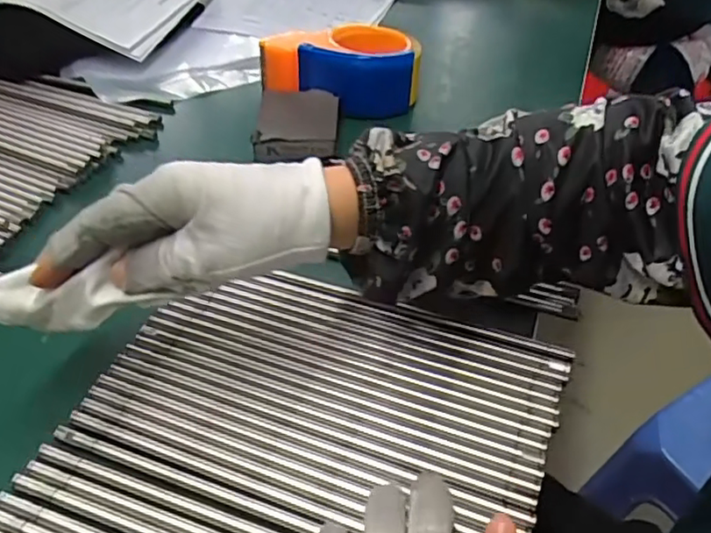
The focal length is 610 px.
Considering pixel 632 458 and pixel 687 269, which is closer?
pixel 687 269

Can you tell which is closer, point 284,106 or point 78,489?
point 78,489

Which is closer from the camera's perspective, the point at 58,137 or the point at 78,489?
the point at 78,489

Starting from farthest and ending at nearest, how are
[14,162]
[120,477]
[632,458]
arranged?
1. [632,458]
2. [14,162]
3. [120,477]

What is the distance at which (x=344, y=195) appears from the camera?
29.0cm

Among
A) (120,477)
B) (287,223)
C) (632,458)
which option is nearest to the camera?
(287,223)

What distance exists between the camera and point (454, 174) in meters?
0.294

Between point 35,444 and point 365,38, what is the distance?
17.74 inches

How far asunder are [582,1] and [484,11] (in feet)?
0.447

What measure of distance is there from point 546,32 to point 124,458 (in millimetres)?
734

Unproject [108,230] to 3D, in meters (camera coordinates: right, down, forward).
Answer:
(-0.111, -0.016, 0.274)

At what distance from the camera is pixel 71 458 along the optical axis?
0.315 metres

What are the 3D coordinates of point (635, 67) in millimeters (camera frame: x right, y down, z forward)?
(589, -419, 1274)

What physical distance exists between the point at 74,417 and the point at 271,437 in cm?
10.8

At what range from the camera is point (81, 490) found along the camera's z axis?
0.994 ft

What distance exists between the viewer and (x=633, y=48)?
125.3cm

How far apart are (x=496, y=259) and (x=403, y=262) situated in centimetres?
5.8

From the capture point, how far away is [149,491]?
0.994 ft

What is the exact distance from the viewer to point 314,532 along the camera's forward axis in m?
0.288

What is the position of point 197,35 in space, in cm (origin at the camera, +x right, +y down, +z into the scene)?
(-17.5, -25.6, 67.7)

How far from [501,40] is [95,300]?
655mm

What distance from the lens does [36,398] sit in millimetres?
337

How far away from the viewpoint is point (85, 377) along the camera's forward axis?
0.347 m
